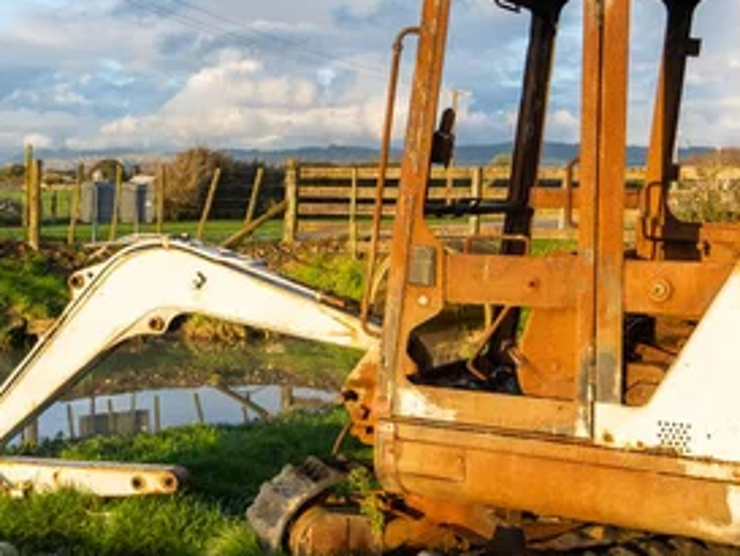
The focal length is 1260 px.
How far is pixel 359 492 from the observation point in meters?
6.39

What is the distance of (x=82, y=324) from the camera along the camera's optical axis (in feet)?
21.7

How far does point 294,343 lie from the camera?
19.4 m

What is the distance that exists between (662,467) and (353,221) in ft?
68.2

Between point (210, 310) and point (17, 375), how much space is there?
124cm

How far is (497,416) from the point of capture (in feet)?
16.0

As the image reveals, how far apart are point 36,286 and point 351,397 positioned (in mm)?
15230

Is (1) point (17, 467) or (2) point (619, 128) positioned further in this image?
(1) point (17, 467)

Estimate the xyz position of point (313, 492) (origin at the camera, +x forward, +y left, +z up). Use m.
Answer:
(6.01, 0.27, -1.02)

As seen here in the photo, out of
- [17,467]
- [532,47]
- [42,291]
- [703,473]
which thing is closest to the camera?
[703,473]

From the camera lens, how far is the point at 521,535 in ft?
17.4

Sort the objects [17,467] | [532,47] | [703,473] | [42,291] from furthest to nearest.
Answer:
[42,291]
[17,467]
[532,47]
[703,473]

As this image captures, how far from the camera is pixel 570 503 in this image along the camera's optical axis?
4.77m

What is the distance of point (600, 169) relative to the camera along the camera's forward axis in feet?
15.4

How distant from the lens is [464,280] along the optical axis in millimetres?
4938

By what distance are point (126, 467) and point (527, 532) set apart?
273 centimetres

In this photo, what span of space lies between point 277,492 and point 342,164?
2242 cm

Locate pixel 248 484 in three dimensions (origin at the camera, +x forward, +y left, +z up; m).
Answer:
(8.35, 0.80, -1.36)

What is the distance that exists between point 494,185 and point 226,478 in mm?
2777

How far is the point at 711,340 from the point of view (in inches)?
177

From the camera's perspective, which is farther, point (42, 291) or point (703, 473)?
point (42, 291)

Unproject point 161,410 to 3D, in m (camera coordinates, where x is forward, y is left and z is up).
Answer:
(13.69, 2.25, -1.43)

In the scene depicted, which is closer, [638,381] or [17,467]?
[638,381]
